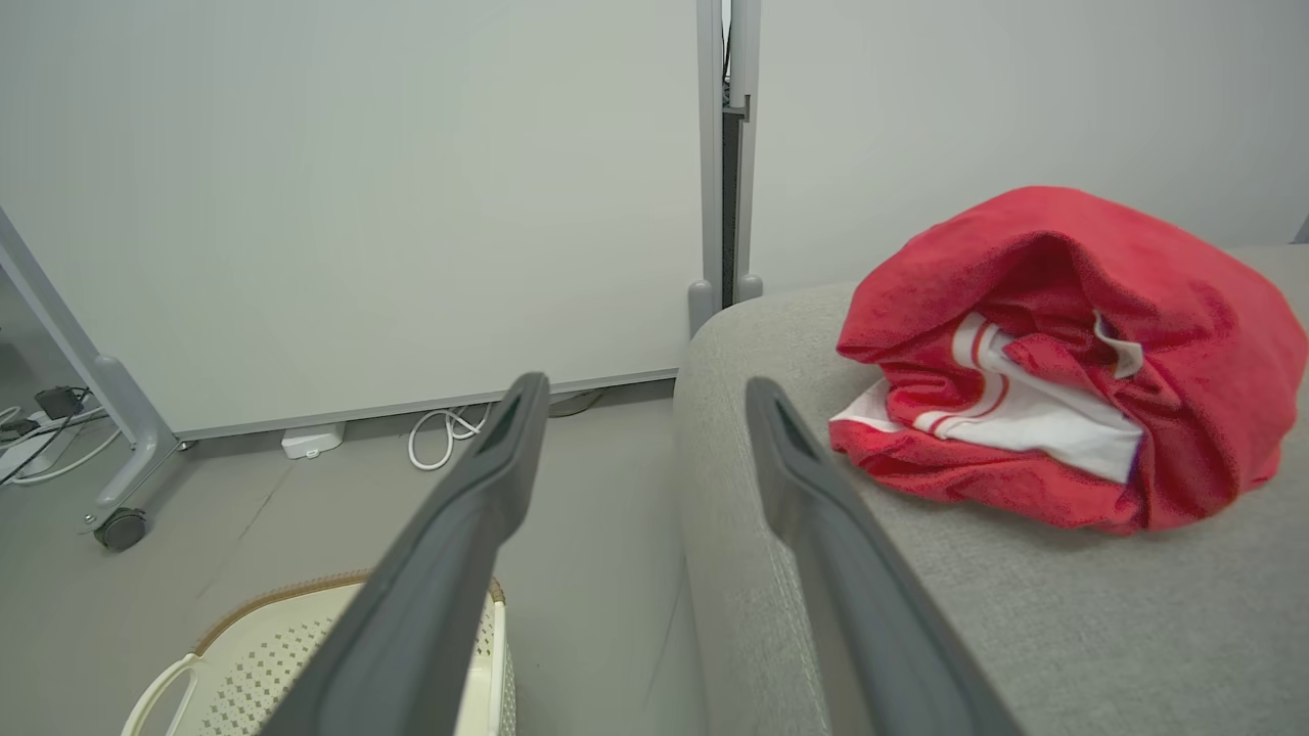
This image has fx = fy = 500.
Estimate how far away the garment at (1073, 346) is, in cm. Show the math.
True span ≈ 14.7 cm
Edges: (1037, 519), (1105, 201)
Span in the image = √((1105 − 1037)² + (519 − 201)²) = 325 px
Depth = focal length × true span / span in the image = 500 × 14.7 / 325 = 22.6 cm
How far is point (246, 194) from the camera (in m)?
0.642
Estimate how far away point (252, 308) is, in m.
0.729
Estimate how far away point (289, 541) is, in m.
0.719
